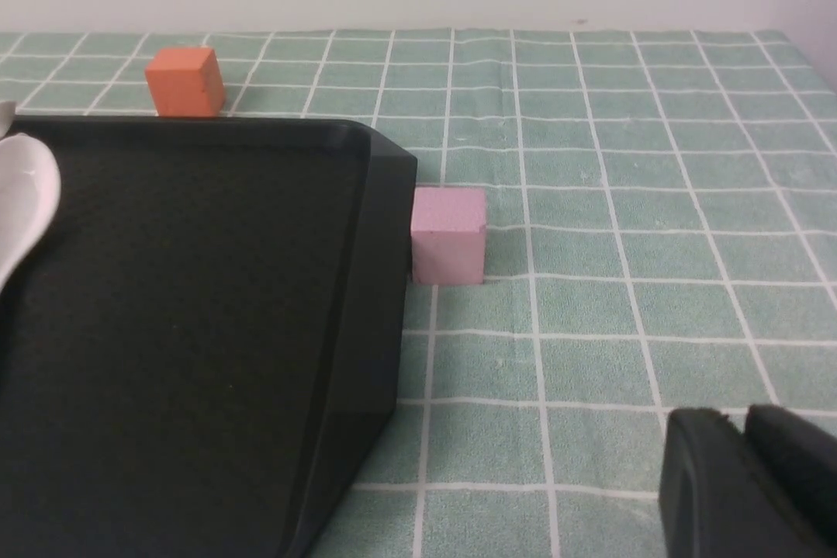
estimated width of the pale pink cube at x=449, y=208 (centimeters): 3.3
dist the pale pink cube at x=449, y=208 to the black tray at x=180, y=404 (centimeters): 14.1
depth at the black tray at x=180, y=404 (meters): 0.277
